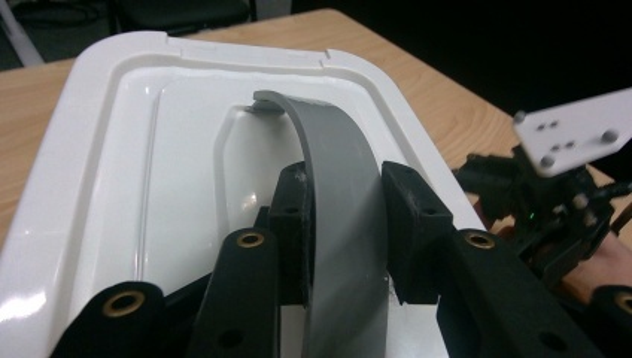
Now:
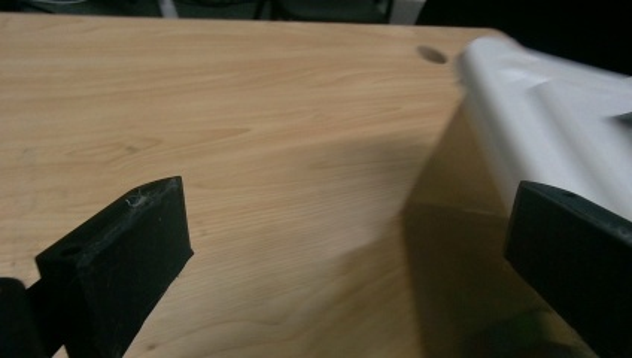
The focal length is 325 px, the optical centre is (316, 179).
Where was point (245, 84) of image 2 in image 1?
[25, 146]
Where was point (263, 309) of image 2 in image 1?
out of view
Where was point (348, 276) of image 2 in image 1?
hidden
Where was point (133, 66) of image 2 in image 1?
out of view
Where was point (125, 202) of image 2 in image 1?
on the gripper
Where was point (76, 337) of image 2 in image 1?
on the gripper
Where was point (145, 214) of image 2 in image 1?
on the gripper
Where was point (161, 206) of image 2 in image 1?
on the gripper
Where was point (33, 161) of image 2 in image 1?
out of view
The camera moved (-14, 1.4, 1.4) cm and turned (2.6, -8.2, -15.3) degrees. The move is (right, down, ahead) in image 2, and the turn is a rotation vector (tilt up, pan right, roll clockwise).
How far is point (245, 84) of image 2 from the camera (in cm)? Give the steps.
Same point in image 1: (25, 146)
Lens distortion: small
Corrected for the turn = (25, 146) rotated by (-2.6, 8.2, 15.3) degrees = (116, 102)
Disparity in x = 116 − 245 = -129 px
Pixels from centre = 116 − 316 = -200 px
Depth = (focal length × move right − pixels from centre × move ahead) / disparity = (325 × (-14) − (-200) × 1.4) / (-129) = (-4550 − (-280)) / (-129) = -4270 / (-129) = 33.1 cm
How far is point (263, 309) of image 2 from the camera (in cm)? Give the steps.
Same point in image 1: out of view, so can't triangulate
Depth ≈ 19.2 cm
